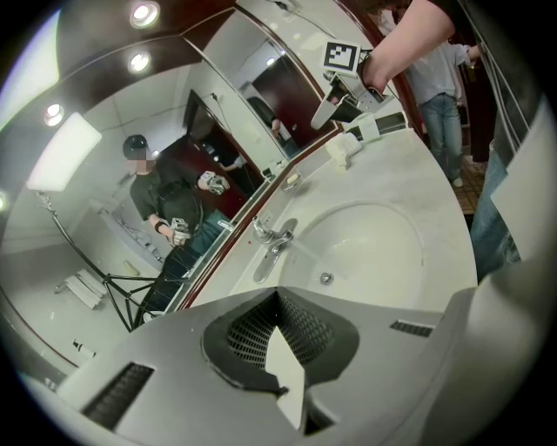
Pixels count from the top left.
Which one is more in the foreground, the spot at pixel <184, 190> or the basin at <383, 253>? basin at <383, 253>
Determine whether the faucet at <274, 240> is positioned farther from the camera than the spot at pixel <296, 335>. Yep.
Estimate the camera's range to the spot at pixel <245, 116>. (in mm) 847
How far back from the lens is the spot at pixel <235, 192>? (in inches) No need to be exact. 74
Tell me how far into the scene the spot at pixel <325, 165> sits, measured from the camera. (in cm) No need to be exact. 69
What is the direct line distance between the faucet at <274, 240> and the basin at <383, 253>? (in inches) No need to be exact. 13
